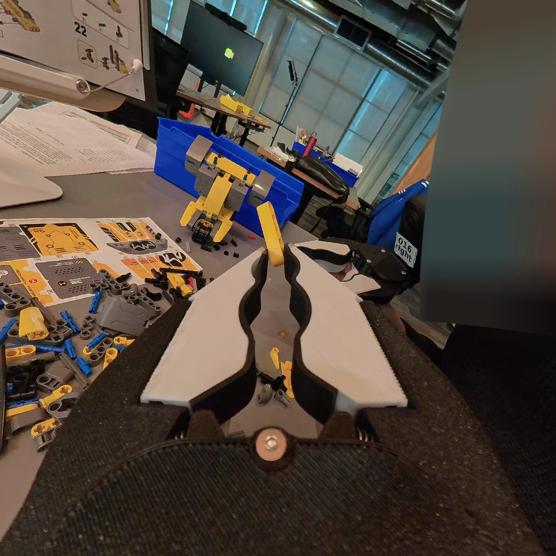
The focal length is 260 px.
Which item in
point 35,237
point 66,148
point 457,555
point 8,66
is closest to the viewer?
point 457,555

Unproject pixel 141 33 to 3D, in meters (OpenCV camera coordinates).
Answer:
(-0.160, -0.286, 0.307)

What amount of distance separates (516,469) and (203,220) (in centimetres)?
42.3

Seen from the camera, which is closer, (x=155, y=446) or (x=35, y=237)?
(x=155, y=446)

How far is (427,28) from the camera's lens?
3.75m

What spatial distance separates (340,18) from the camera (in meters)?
4.86

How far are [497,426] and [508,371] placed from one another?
0.04 meters

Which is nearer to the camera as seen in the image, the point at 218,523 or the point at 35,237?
the point at 218,523

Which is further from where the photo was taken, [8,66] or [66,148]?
[66,148]

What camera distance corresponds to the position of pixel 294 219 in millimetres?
2847

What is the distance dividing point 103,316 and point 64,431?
0.19m

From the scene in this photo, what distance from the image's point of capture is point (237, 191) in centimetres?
38.2

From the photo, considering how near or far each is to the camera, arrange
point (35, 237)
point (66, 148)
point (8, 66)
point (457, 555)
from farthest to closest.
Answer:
point (66, 148), point (35, 237), point (8, 66), point (457, 555)

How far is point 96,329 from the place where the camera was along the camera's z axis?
218 millimetres

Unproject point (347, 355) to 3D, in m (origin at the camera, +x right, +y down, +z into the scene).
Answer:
(0.020, 0.022, 0.076)

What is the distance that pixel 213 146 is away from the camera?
67.1cm

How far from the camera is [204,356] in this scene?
2.92 inches

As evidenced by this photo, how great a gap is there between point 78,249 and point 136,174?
272mm

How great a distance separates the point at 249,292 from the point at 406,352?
0.182ft

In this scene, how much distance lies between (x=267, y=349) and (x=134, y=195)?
13.22 inches

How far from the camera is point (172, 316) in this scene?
0.09m

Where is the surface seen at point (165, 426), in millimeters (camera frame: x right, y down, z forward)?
(-25, 33, 58)

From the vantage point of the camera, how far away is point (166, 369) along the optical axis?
71mm
